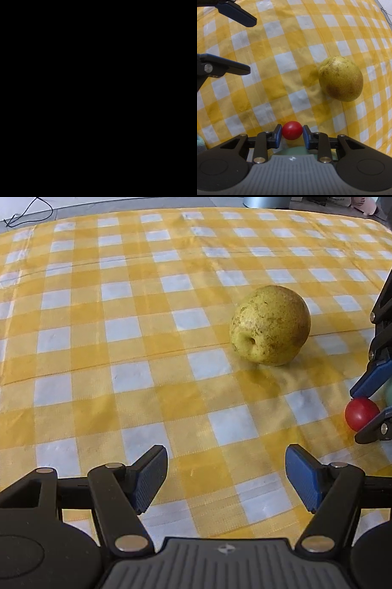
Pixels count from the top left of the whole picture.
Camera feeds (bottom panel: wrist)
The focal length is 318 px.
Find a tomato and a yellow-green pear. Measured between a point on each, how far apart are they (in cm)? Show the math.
Tomato: pixel (361, 413), depth ≈ 22.0 cm
Yellow-green pear: pixel (270, 325), depth ≈ 21.8 cm
Gap in the image plane ≈ 9.4 cm
Depth gap = 22.0 - 21.8 = 0.2 cm
Total distance = √(gap in the image plane² + depth gap²) = √(9.4² + 0.2²) = 9.4 cm
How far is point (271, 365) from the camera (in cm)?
26.1
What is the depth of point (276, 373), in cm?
25.8
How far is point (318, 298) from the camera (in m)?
0.338
